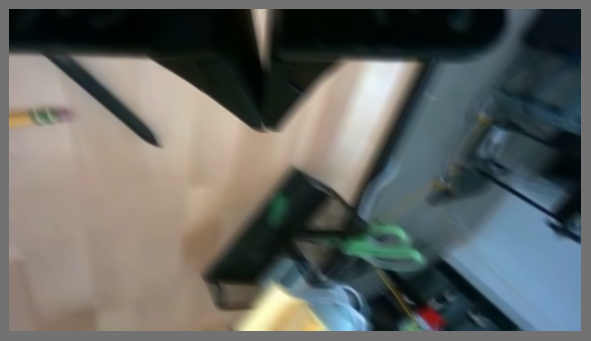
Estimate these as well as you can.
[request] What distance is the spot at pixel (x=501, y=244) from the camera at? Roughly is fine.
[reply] 4.0 m.
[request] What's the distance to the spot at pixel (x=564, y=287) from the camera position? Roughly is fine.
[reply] 3.5 m.
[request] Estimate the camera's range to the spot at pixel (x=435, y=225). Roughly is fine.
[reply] 3.7 m.
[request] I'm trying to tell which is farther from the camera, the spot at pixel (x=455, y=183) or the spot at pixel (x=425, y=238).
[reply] The spot at pixel (x=425, y=238).
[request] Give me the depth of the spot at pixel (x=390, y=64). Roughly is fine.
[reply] 0.4 m.
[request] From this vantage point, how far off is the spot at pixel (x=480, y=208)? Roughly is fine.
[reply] 4.2 m.
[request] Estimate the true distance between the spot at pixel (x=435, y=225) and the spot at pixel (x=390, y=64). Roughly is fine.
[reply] 3.9 m.
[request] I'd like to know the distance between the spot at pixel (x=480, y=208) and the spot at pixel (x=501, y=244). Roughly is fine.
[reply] 0.5 m.
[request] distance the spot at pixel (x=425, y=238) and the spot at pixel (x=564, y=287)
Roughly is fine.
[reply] 1.6 m.
